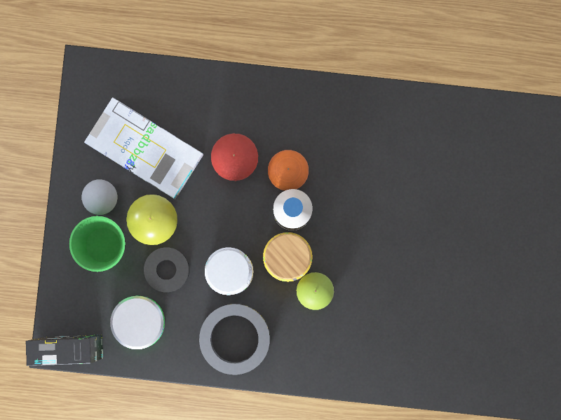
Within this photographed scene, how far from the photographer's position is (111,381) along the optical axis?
350.1 centimetres

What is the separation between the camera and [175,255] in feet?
9.011

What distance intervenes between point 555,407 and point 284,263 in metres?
0.501

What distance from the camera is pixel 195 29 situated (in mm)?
3532

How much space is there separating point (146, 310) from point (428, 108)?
0.558 meters

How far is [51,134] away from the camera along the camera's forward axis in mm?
3523

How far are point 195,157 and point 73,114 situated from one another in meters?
0.216

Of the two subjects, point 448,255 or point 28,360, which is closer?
point 28,360

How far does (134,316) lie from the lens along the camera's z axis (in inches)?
107.33

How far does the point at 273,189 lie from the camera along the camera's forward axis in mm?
2770

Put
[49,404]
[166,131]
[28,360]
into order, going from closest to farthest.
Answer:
[28,360]
[166,131]
[49,404]

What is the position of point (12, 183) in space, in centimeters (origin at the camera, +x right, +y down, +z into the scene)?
(-54.8, -5.4, 351.8)

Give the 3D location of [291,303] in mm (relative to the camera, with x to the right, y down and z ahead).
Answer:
(17, 151, 2762)

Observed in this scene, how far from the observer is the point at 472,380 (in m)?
2.757

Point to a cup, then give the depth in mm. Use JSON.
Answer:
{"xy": [97, 243], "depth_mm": 2762}

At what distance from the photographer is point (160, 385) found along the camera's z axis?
350.0 cm

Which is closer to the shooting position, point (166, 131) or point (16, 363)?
point (166, 131)

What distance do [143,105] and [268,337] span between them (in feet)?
1.400
